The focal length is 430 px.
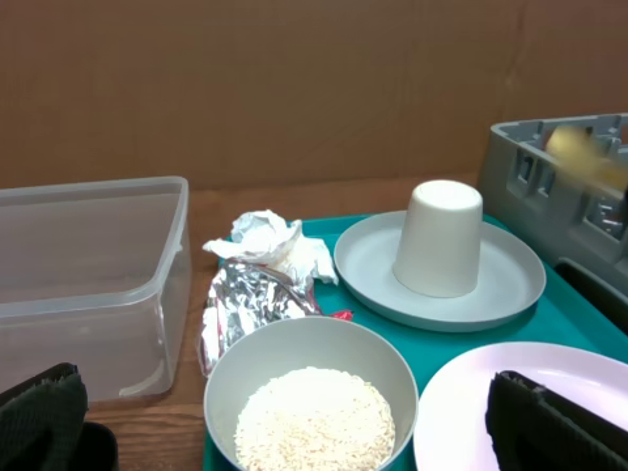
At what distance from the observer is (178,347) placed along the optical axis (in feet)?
1.078

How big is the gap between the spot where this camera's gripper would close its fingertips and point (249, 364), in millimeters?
194

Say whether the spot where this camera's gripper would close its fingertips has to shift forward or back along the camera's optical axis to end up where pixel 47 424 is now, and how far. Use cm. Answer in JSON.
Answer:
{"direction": "back", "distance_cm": 1.7}

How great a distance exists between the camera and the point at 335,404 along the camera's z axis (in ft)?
0.895

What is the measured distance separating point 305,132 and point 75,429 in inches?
21.27

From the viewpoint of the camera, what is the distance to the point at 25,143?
1.858 feet

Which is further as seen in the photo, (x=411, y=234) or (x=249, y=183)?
(x=249, y=183)

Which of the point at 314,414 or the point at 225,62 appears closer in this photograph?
the point at 314,414

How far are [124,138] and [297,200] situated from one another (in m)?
0.256

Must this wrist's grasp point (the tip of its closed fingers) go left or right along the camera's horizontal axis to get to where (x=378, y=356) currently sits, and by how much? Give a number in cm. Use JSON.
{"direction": "right", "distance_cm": 4.8}

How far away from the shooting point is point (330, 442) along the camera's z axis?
0.250 m

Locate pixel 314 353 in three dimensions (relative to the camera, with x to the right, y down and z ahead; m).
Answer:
(0.000, 0.083, 0.298)

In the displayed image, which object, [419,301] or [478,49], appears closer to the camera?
[419,301]

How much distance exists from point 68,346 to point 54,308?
1.39 inches

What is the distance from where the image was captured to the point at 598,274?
0.354 m

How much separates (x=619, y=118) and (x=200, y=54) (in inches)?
20.09

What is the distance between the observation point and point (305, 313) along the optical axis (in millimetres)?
307

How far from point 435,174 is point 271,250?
1.168ft

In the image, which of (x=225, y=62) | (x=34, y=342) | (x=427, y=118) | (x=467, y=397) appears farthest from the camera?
(x=427, y=118)

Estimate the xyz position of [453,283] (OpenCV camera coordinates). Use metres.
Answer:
(0.122, 0.042, 0.381)

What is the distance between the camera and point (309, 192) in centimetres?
59.6

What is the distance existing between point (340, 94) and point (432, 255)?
29.7 centimetres

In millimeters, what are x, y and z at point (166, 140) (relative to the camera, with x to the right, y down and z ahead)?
(-206, -132, 581)

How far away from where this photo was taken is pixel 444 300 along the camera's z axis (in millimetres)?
384

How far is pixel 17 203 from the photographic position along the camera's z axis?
0.371 meters

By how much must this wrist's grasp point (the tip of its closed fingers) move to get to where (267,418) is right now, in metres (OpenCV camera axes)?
(-0.023, 0.082, 0.172)

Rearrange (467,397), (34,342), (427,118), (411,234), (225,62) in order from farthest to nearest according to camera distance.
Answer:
(427,118) → (225,62) → (411,234) → (467,397) → (34,342)
